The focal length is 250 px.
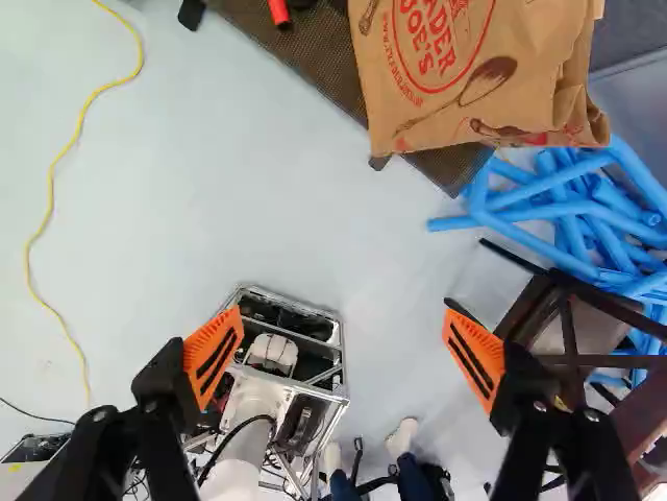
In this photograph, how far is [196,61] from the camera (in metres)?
0.95

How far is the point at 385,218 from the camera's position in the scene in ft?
3.90

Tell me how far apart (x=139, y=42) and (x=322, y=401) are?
151.0cm

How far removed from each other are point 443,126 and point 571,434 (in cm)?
29.5

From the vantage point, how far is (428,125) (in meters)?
0.32

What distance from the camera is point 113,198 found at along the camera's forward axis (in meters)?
1.11

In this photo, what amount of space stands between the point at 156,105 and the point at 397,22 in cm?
110.8

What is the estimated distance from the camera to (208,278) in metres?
1.26

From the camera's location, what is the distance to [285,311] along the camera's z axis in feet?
3.87

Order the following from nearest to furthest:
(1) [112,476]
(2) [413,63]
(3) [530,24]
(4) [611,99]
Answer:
(1) [112,476] < (3) [530,24] < (2) [413,63] < (4) [611,99]

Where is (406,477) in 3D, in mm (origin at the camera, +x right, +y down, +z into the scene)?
(354, 1230, 1392)

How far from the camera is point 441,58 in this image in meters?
0.30

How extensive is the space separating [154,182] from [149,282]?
0.51 meters

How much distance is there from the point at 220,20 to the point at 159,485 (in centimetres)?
134.5

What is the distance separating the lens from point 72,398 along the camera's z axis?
148.3 centimetres

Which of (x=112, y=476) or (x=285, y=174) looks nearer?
(x=112, y=476)

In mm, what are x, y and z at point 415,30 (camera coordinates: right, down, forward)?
(95, -307, 327)

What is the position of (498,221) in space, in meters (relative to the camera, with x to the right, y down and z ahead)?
(0.641, -0.160, 1.032)

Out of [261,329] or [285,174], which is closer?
[261,329]

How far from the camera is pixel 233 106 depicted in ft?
3.32

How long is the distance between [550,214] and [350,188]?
85.0 cm

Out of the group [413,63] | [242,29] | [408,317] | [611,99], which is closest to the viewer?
[413,63]

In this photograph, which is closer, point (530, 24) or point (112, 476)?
point (112, 476)
